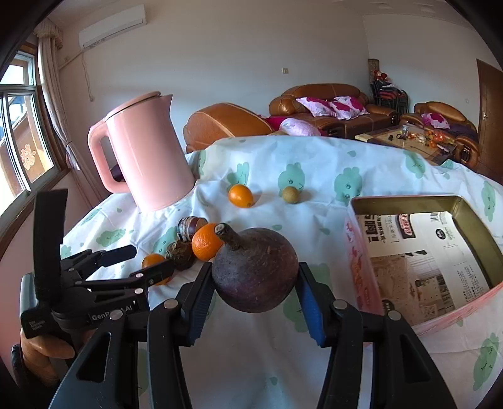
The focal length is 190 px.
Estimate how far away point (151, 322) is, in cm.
6.0
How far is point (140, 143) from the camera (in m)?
0.273
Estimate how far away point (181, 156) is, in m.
0.353
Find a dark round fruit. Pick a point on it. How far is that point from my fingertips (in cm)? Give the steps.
Where the fingertips would meet: pixel (255, 270), depth ~ 12.9 cm
Dark round fruit: pixel (255, 270), depth ~ 9.0 cm
Ahead = object depth - fingertip depth = 9.0 - 12.9 = -3.9 cm
Right of the fingertips ~ 0.0 cm
Down from the fingertips ~ -1.1 cm
Total distance = sqrt(ahead**2 + right**2 + down**2) = sqrt((-3.9)**2 + 0.0**2 + (-1.1)**2) = 4.1 cm
